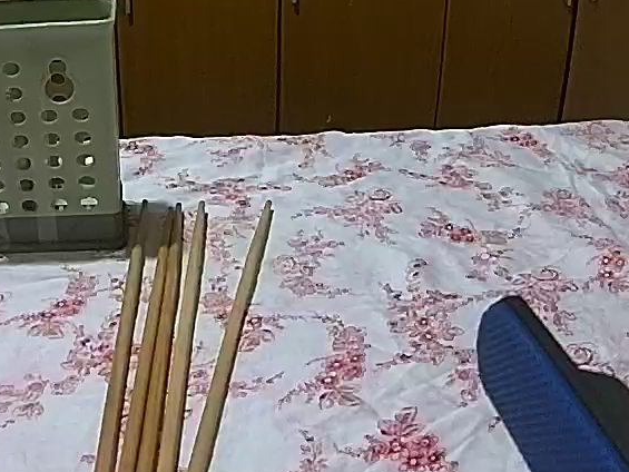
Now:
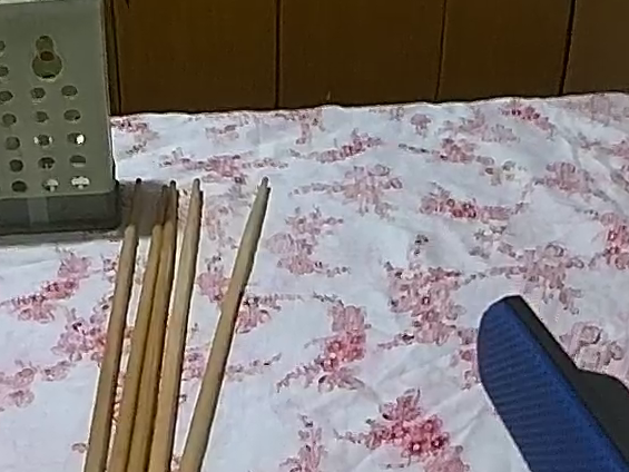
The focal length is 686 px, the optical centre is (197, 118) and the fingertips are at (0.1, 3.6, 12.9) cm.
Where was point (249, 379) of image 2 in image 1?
[252, 395]
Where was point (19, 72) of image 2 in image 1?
[32, 95]
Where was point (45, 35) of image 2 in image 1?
[58, 59]
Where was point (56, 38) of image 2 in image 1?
[68, 62]
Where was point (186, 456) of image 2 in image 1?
[191, 469]
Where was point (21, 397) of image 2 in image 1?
[31, 410]
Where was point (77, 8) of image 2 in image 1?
[90, 33]
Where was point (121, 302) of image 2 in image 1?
[128, 319]
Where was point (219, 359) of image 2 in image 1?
[223, 375]
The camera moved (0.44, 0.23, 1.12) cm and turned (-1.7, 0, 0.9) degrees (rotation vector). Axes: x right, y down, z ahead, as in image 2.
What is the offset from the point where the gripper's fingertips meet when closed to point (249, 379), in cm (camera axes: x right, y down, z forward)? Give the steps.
In image 1: (252, 395)
Lens distortion: too large to triangulate
Depth by eye ≈ 28.8 cm
Right of the camera ≈ 2.3 cm
Down from the camera ≈ 11.6 cm
Offset = (right, down, depth) - fingertips = (2.3, 11.6, 28.8) - (0.1, 3.6, 12.9) = (2.2, 8.0, 15.9) cm
If I closed now, would that point be between the fingertips? no
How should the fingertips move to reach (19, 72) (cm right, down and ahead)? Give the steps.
In image 1: (32, 95)
Lens distortion: too large to triangulate
Depth by eye ≈ 35.9 cm
Right of the camera ≈ -9.5 cm
Down from the camera ≈ -2.5 cm
Offset = (right, down, depth) - fingertips = (-9.5, -2.5, 35.9) - (0.1, 3.6, 12.9) = (-9.6, -6.1, 23.0) cm
If I closed now, would that point be between the fingertips? no
